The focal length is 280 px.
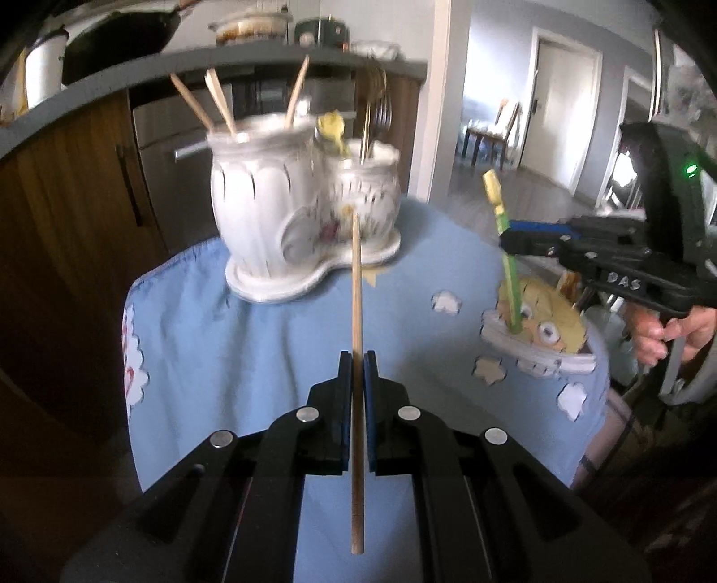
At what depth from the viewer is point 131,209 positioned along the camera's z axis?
1.104 feet

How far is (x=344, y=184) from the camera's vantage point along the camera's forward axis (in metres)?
0.212

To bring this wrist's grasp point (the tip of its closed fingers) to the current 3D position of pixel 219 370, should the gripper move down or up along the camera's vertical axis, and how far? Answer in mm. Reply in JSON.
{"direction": "down", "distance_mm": 22}

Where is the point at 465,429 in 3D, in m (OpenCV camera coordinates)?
(0.076, 0.093, 0.163)

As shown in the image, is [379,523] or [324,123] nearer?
[379,523]

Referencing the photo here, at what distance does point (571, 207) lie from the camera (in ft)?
6.926

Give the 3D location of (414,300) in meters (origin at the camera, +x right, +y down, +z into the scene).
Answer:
(0.057, 0.005, 0.258)

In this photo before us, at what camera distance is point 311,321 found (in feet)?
0.762

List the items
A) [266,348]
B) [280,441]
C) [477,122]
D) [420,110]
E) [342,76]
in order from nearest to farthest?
[280,441] < [266,348] < [342,76] < [420,110] < [477,122]

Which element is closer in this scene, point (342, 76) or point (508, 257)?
point (508, 257)

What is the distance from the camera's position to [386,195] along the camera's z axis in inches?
8.90

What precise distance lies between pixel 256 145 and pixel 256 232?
6.2cm

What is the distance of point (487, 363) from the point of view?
0.206 m

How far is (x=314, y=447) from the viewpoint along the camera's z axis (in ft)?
0.227

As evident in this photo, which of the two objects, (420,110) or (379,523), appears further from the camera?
(420,110)

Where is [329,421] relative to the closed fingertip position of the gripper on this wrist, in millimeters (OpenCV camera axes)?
(-8, 4, -52)

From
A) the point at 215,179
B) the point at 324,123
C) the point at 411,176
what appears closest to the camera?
the point at 215,179

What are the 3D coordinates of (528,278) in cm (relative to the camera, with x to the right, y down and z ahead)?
(21.3, -2.0, 29.0)

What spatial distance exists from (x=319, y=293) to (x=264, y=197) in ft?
0.371

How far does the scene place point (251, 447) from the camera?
6.8 cm

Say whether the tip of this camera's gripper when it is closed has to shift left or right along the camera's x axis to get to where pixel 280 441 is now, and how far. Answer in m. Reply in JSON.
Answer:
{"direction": "left", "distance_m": 0.020}

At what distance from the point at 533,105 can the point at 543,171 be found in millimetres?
910

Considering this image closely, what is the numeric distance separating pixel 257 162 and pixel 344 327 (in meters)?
0.145

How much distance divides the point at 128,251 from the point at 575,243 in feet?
1.941

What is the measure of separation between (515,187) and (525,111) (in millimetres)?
1192

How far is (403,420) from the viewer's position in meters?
0.075

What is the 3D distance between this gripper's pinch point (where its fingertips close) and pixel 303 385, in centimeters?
7.3
